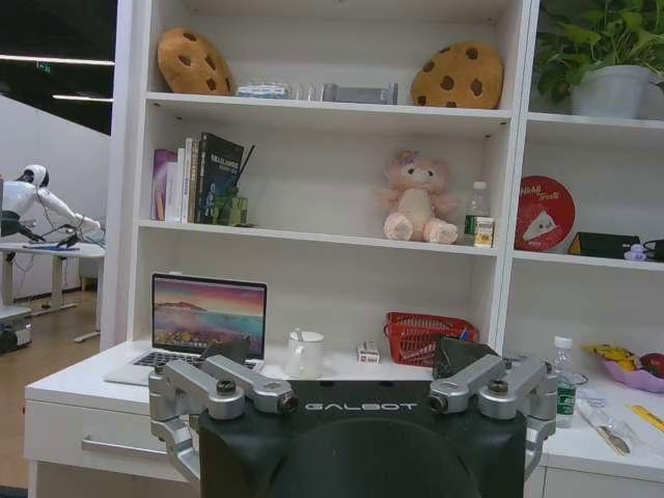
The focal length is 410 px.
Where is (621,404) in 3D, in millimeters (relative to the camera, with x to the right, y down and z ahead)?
(726, 374, 986)

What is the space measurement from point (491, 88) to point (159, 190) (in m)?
0.966

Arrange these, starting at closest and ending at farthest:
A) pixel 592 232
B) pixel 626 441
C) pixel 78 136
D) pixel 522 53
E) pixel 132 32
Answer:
pixel 626 441 < pixel 522 53 < pixel 592 232 < pixel 132 32 < pixel 78 136

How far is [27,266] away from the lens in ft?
13.909

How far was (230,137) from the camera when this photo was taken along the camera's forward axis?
4.321 feet

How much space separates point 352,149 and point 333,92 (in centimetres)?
21.6

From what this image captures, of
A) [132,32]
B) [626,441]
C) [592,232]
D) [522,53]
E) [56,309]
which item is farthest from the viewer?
[56,309]

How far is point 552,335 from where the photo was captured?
4.097ft

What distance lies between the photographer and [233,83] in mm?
1265

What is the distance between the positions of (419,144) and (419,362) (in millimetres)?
655

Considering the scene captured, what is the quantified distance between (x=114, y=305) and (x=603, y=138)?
5.238 ft

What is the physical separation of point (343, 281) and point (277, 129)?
0.534 meters

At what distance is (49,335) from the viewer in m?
3.457

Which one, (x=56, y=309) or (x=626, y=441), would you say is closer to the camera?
(x=626, y=441)

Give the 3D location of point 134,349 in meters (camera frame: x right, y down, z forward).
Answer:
(-0.510, 0.258, 1.072)

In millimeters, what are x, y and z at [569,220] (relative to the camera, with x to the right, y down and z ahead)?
(696, -90, 1153)

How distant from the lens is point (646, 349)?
1.220 meters

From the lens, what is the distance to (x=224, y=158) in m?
1.223

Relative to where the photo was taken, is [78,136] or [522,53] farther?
[78,136]

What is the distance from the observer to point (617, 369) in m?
1.104

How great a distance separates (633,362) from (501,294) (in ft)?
1.556

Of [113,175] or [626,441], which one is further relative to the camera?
[113,175]

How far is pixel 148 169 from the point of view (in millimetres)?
1144
